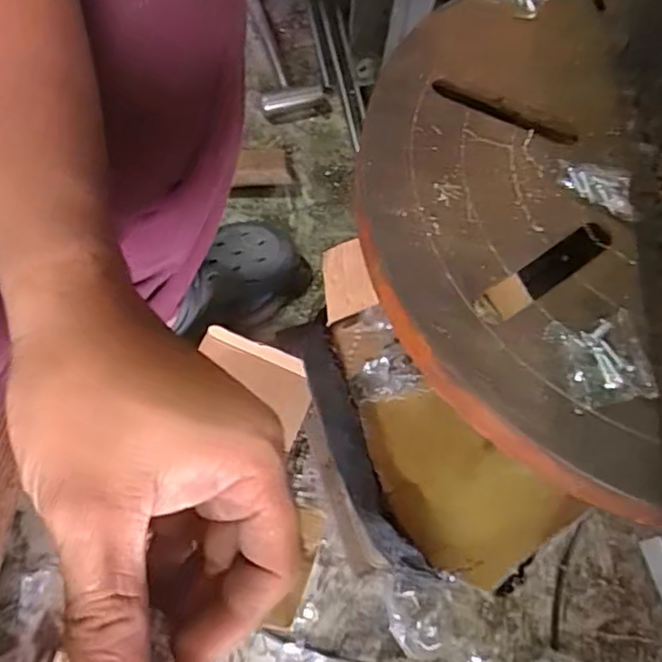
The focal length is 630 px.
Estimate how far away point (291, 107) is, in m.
0.955
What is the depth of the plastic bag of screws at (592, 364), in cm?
25.5
